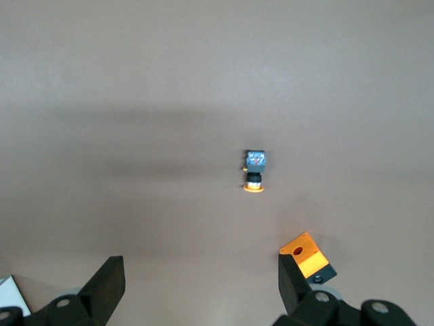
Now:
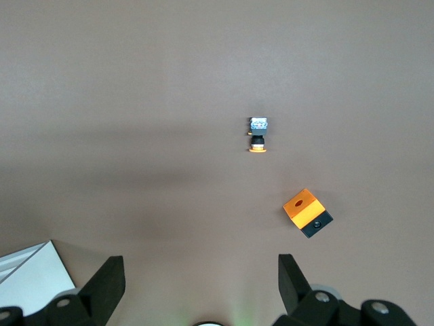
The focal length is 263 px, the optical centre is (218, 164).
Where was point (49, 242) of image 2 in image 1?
[9, 277]
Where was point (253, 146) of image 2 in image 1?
[249, 184]
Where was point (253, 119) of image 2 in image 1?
[250, 153]
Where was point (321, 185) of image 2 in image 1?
[324, 228]
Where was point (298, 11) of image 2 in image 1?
[309, 30]
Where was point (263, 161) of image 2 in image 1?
[259, 200]
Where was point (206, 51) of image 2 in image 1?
[198, 71]
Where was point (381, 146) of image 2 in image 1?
[396, 189]
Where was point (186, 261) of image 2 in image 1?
[167, 304]
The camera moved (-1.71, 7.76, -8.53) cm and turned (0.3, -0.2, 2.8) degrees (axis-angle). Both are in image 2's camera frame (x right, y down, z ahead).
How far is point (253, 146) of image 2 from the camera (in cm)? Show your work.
Match in image 1: (249, 184)
Lens distortion: small
Corrected for the turn = (249, 184) rotated by (-0.3, 0.2, -2.8) degrees = (251, 184)
Disparity in y = 184 - 146 = 38 px
Pixels from centre = 184 - 164 = 20 px
Depth = (focal length * move down - pixels from centre * move ahead) / disparity = (263 * 7.76 - 20 * (-8.53)) / 38 = (2040.88 - (-170.6)) / 38 = 2211.48 / 38 = 58.2 cm
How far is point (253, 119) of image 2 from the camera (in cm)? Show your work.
Match in image 1: (250, 153)
Lens distortion: small
Corrected for the turn = (250, 153) rotated by (-0.3, 0.2, -2.8) degrees = (250, 153)
Disparity in y = 153 - 119 = 34 px
Pixels from centre = 153 - 164 = -11 px
Depth = (focal length * move down - pixels from centre * move ahead) / disparity = (263 * 7.76 - (-11) * (-8.53)) / 34 = (2040.88 - 93.83) / 34 = 1947.05 / 34 = 57.3 cm
